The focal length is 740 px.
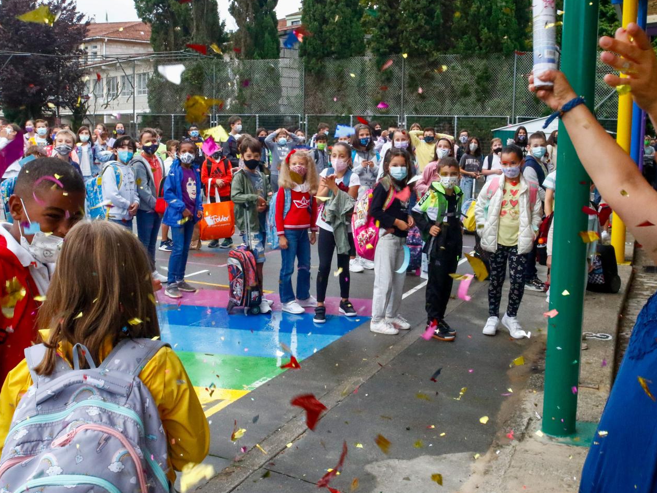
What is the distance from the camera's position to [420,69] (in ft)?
78.7

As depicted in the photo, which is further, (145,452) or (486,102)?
(486,102)

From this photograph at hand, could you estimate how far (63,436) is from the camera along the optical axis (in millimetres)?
1932

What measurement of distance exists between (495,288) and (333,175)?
2.04 m

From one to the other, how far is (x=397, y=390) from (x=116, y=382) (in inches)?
138

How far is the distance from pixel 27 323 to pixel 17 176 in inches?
24.3

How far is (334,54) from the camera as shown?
98.1 ft

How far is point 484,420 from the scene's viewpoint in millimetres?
4807

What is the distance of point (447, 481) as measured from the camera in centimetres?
393

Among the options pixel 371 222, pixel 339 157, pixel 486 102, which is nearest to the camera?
pixel 371 222

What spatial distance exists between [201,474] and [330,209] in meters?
5.03

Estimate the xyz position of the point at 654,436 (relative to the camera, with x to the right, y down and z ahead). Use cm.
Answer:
(74, 43, 167)

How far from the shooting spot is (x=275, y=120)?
82.4ft

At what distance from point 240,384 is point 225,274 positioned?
458 cm

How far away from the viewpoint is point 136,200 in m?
8.57

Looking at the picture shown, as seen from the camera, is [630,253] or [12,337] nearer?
[12,337]

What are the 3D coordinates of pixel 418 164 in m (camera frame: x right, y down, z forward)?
(1.64, -1.48, 13.28)

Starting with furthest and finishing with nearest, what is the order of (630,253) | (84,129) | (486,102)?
(486,102), (84,129), (630,253)

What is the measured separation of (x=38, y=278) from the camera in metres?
2.60

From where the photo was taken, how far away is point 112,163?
339 inches

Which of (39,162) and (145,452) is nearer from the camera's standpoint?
(145,452)

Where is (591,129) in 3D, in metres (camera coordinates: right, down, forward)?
(0.65, -0.29, 1.80)

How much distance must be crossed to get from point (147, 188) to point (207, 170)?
3.44 feet
